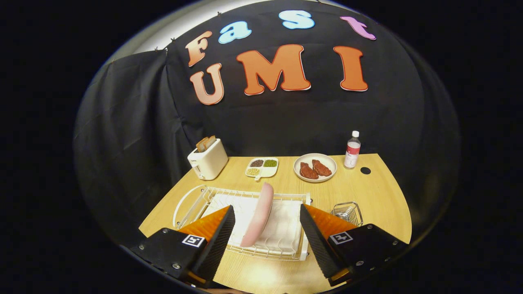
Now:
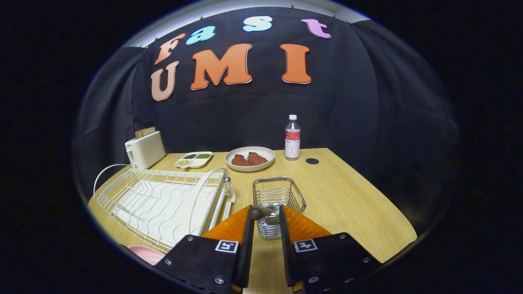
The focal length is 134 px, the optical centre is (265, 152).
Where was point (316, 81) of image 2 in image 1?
[372, 88]
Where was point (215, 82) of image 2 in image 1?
[272, 88]
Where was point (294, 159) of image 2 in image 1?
[351, 168]
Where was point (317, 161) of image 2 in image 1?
[369, 171]
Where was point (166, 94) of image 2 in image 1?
[216, 98]
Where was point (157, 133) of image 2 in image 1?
[219, 141]
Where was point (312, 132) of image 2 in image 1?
[366, 137]
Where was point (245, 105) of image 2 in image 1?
[306, 112]
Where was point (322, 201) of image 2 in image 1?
[368, 211]
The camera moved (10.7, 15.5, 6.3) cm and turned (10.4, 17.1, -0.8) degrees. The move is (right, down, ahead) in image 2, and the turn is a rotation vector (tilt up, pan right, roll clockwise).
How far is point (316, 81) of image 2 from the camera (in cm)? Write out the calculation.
Match in image 1: (372, 88)
Lens distortion: too large to triangulate
Estimated depth ~ 54.8 cm
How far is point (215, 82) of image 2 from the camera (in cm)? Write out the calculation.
Match in image 1: (272, 88)
Lens distortion: too large to triangulate
Estimated depth ~ 55.6 cm
